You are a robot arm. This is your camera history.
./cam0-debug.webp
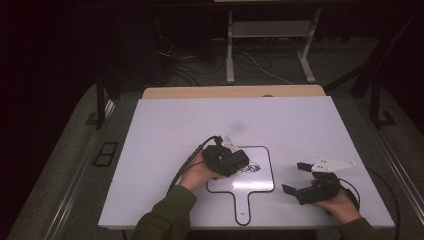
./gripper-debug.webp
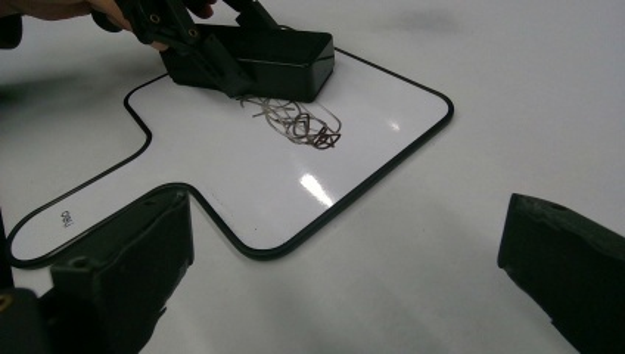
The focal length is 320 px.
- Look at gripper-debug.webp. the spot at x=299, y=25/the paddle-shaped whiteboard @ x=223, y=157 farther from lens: spot at x=299, y=25
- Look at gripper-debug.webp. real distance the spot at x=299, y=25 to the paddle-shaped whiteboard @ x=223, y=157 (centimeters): 17.9
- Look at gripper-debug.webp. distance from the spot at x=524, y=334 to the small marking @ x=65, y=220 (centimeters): 23.0
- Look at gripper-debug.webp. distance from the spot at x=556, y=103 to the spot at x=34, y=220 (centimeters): 32.0
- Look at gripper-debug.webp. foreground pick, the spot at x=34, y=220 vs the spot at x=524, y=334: spot at x=524, y=334
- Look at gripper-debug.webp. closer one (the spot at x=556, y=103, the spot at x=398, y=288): spot at x=398, y=288
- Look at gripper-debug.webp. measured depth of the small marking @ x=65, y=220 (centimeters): 17.9
